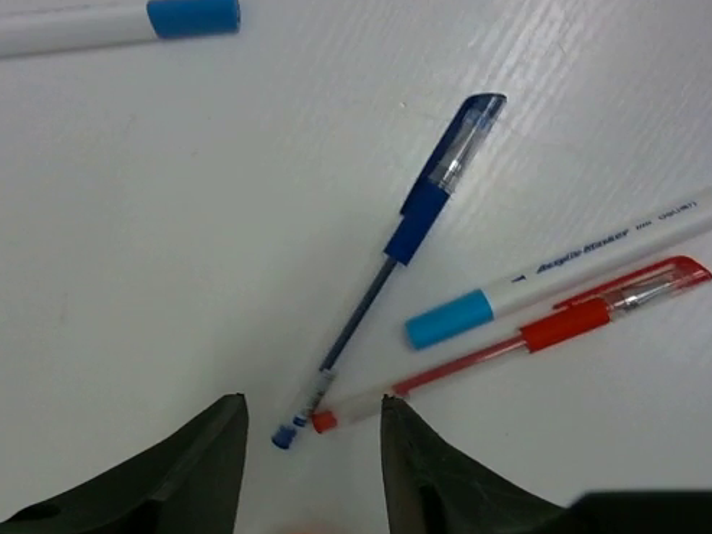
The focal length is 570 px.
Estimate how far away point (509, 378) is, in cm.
21.1
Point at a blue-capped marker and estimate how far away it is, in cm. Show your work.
Location: (693, 215)
Edge pixels: (572, 245), (587, 280)
Apparent size = √((587 - 572)² + (280 - 245)²) = 38 px
Real size ≈ 1.3 cm
Depth = focal length · real size / apparent size = 570 · 1.3 / 38 = 19.5 cm
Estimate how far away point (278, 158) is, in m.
0.207
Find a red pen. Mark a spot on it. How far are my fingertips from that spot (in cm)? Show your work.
Where the fingertips would meet: pixel (309, 410), depth ≈ 14.9 cm
Red pen: pixel (610, 302), depth ≈ 19.9 cm
Forward = object depth - fingertip depth = 19.9 - 14.9 = 5.0 cm
Right of the fingertips ≈ 10.4 cm
Down from the fingertips ≈ -3.2 cm
Distance = √(forward² + right² + down²) = √(5.0² + 10.4² + (-3.2)²) = 12.0 cm
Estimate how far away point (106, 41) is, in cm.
20.7
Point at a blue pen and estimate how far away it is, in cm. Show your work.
Location: (439, 176)
Edge pixels: (279, 447), (489, 93)
Apparent size = √((489 - 279)² + (447 - 93)²) = 412 px
Real size ≈ 14.9 cm
Depth = focal length · real size / apparent size = 570 · 14.9 / 412 = 20.6 cm
